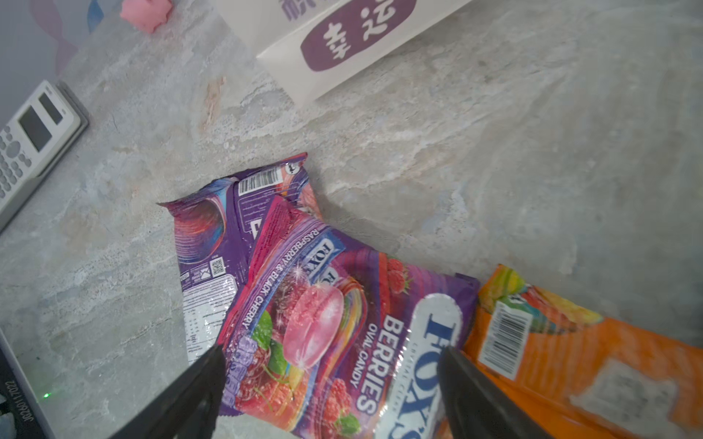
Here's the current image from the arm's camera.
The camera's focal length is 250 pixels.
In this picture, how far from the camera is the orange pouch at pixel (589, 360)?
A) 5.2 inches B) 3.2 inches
A)
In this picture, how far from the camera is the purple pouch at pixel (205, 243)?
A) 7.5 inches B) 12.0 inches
A)
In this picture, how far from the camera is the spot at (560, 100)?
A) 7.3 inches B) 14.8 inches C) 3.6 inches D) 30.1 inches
A)
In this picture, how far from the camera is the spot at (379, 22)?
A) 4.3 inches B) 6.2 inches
B)
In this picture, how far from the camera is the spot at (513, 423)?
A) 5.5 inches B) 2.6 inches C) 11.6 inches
B)
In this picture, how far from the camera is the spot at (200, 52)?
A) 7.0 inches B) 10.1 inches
B)
